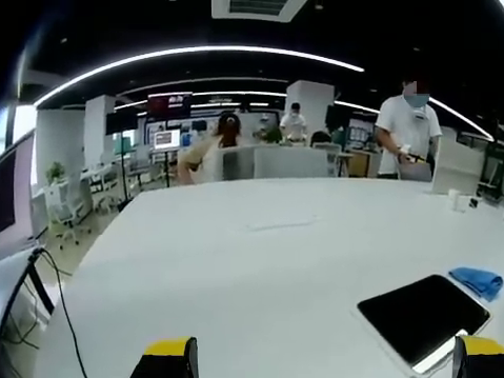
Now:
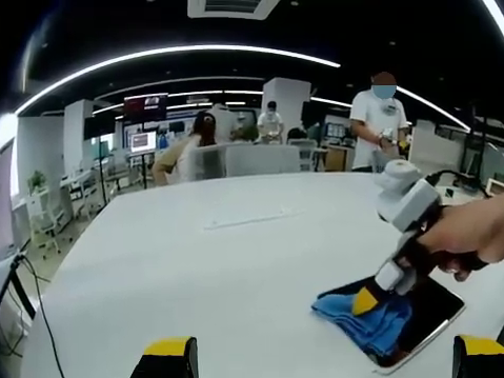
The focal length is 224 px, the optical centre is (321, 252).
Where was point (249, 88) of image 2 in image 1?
[273, 90]
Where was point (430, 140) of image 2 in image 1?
[452, 148]
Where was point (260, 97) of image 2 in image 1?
[283, 99]
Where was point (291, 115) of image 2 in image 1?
[315, 118]
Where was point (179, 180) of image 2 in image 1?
[204, 179]
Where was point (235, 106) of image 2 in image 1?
[258, 107]
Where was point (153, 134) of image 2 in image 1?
[176, 132]
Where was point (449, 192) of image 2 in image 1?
[474, 202]
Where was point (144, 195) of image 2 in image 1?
[168, 193]
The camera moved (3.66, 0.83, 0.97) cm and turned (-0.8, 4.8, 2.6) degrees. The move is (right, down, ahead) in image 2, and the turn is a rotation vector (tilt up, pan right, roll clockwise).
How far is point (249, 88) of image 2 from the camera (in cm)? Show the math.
Match in image 1: (273, 90)
Lens distortion: too large to triangulate
Estimated depth ≈ 412.9 cm
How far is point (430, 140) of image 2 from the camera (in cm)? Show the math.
Match in image 1: (452, 148)
Lens distortion: too large to triangulate
Estimated depth ≈ 120.6 cm
